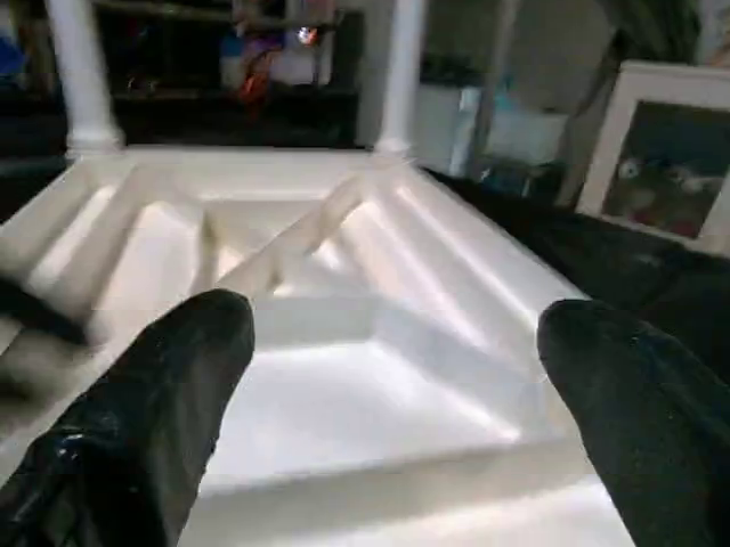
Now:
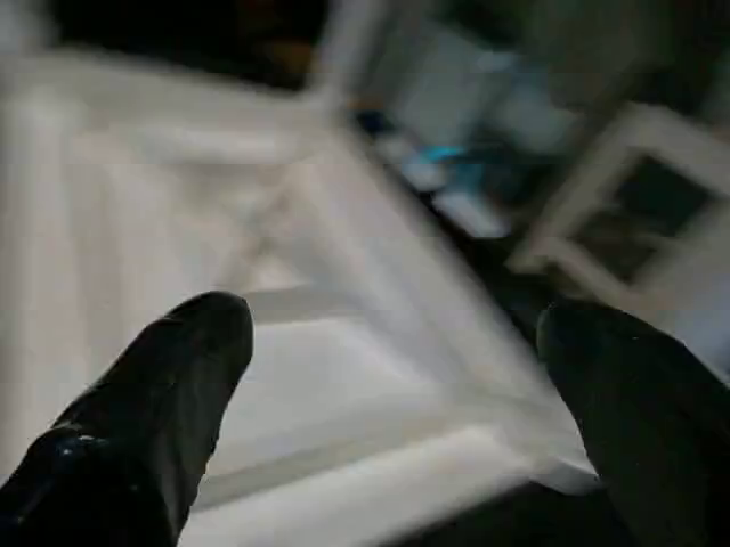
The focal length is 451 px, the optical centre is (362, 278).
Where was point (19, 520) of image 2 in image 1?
on the gripper
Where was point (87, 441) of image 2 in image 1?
on the gripper
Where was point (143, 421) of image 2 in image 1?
on the gripper
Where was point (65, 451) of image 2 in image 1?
on the gripper
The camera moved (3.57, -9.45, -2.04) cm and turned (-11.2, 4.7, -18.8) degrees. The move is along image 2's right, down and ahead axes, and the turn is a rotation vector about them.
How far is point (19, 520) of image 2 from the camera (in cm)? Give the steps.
In image 1: it moves with the camera, so can't triangulate
Estimated depth ≈ 5.0 cm
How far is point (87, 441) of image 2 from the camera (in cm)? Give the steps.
In image 1: it moves with the camera, so can't triangulate
Estimated depth ≈ 5.4 cm
